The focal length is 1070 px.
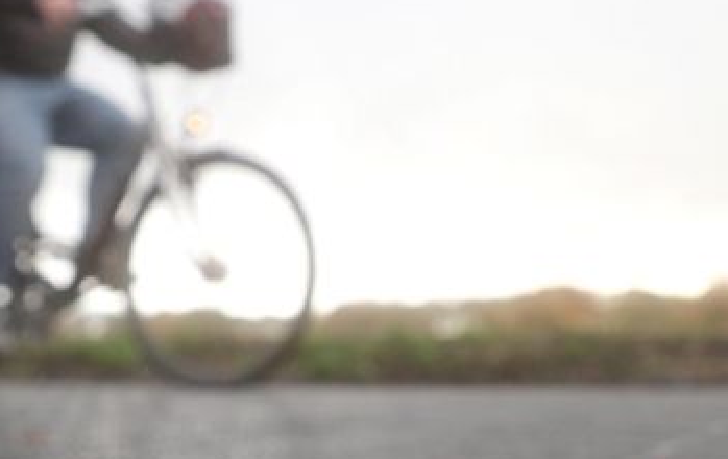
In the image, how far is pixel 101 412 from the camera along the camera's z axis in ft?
16.0

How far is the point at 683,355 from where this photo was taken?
903 centimetres

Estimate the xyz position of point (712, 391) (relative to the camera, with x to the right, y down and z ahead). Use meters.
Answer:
(2.28, 1.06, 7.04)

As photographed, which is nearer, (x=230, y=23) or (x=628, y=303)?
(x=230, y=23)

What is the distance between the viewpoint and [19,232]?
4.56 m

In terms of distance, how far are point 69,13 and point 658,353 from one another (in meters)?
6.36

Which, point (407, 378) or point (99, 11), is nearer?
point (99, 11)

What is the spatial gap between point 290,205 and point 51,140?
3.72ft

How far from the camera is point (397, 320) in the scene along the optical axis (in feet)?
34.0

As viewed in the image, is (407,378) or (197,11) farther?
(407,378)

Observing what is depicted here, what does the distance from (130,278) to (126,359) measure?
457 centimetres

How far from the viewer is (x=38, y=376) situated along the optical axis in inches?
379

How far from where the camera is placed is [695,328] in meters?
9.58

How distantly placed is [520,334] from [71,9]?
20.7 feet

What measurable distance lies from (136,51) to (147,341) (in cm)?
136

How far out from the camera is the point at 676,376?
8496 mm

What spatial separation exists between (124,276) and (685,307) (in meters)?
6.67

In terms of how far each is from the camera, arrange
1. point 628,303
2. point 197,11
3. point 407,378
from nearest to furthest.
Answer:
point 197,11 → point 407,378 → point 628,303

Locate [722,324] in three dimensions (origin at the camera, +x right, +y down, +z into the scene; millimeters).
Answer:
(3225, 860, 9703)

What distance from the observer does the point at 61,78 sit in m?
4.81

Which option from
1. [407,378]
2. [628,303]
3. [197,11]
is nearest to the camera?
[197,11]

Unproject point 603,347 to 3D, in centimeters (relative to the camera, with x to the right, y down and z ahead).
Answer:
(201, 99, 899)

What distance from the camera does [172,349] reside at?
17.1 feet
